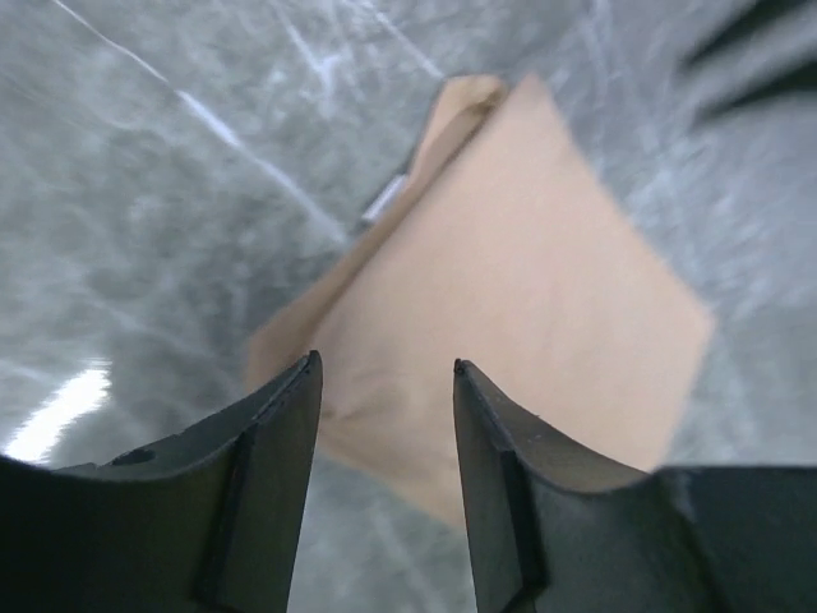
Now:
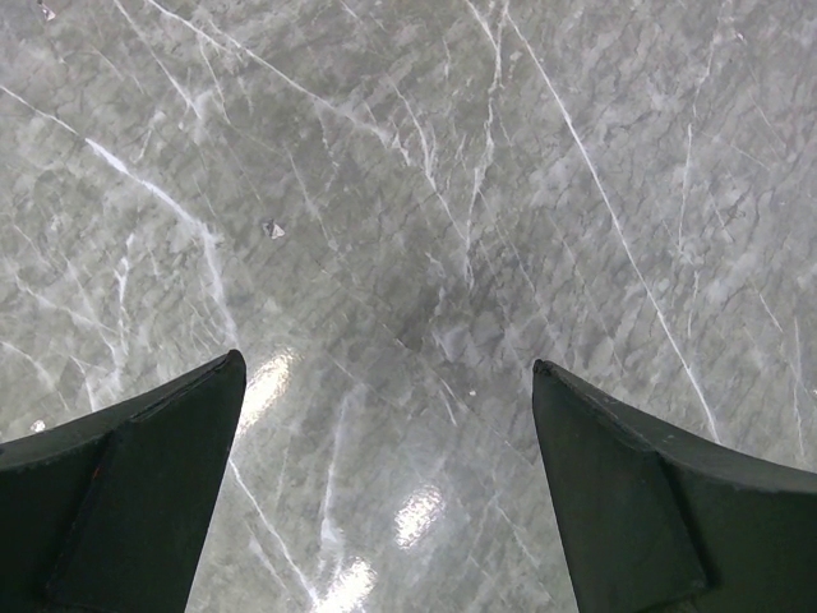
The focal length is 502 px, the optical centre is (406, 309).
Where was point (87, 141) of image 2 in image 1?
[183, 95]
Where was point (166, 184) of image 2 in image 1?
[291, 167]
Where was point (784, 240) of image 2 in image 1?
[778, 267]
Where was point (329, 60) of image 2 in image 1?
[462, 45]
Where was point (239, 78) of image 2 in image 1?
[370, 46]
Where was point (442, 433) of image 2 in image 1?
hidden
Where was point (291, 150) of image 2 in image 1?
[428, 142]
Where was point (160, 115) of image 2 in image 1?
[279, 76]
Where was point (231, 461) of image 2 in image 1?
[379, 513]
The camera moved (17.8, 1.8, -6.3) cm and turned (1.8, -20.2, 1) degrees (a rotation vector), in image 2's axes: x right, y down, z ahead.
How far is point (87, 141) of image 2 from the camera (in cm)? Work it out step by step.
Same point in image 1: (183, 95)
Lens distortion: small
Without the rotation = (183, 95) rotated by (-1.8, 20.2, -1) degrees = (371, 133)
Disparity in x = 371 − 87 = 284 px
Pixels from centre = 371 − 406 = -35 px
Depth = (focal length × move right − pixels from centre × move ahead) ÷ disparity = (502 × 17.8 − (-35) × (-6.3)) ÷ 284 = (8935.6 − 220.5) ÷ 284 = 8715.1 ÷ 284 = 30.7 cm
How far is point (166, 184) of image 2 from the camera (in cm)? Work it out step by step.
Same point in image 1: (291, 167)
Lens distortion: small
Without the rotation = (291, 167) rotated by (-1.8, 20.2, -1) degrees = (468, 187)
Disparity in x = 468 − 166 = 302 px
Pixels from centre = 468 − 406 = 62 px
Depth = (focal length × move right − pixels from centre × move ahead) ÷ disparity = (502 × 17.8 − 62 × (-6.3)) ÷ 302 = (8935.6 − (-390.6)) ÷ 302 = 9326.2 ÷ 302 = 30.9 cm
